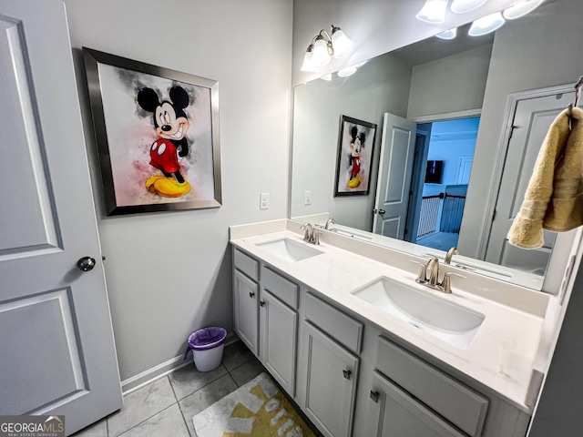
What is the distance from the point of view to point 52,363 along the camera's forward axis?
1115mm

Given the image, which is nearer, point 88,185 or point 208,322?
point 88,185

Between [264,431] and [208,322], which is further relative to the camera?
[208,322]

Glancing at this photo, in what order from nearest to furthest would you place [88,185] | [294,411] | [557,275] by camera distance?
[557,275] → [88,185] → [294,411]

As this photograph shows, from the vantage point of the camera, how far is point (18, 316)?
3.33 feet

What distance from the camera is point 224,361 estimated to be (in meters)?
1.71

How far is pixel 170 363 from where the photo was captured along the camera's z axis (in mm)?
1609

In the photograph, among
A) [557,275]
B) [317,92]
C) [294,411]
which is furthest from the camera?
[317,92]

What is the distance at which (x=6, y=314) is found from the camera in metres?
0.99

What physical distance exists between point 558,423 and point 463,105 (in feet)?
3.75

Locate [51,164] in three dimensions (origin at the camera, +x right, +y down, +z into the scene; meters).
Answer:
(-1.01, -0.23, 0.99)

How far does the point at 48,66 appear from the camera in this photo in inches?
37.0

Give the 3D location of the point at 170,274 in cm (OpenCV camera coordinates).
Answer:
(-78, 36, 153)

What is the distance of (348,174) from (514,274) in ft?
3.37

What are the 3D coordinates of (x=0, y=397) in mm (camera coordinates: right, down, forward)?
(-1256, 772, 1021)

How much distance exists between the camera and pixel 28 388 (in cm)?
108

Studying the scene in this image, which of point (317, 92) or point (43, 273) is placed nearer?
point (43, 273)

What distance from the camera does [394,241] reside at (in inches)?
55.1

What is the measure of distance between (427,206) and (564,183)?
2.59ft

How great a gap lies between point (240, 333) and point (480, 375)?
1503mm

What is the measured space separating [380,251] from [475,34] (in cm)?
109

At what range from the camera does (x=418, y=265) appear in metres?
1.22

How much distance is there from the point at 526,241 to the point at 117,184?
5.33 feet
